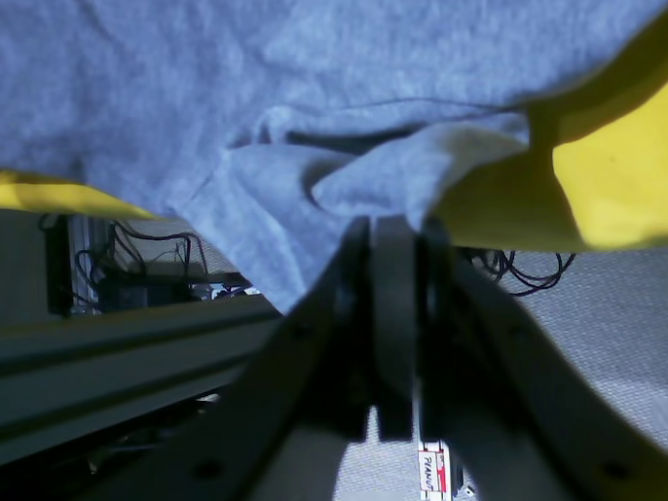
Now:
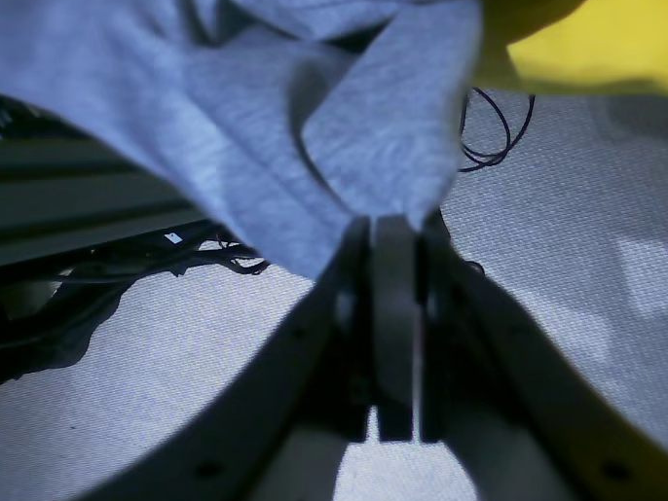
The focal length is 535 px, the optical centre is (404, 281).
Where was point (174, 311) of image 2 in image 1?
hidden
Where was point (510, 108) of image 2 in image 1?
hidden
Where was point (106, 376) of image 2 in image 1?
out of view
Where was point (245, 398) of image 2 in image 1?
on the gripper
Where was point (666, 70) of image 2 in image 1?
out of view
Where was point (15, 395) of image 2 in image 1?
out of view
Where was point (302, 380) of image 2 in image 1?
on the gripper
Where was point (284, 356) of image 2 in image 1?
on the gripper
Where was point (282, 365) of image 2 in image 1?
on the gripper
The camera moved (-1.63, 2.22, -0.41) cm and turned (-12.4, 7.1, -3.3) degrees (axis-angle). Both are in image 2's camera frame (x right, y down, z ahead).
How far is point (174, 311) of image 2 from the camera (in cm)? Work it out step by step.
Same point in image 1: hidden, so can't triangulate
Depth by eye ≈ 119.2 cm
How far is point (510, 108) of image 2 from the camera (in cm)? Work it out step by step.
Same point in image 1: hidden, so can't triangulate
Depth by eye ≈ 87.1 cm
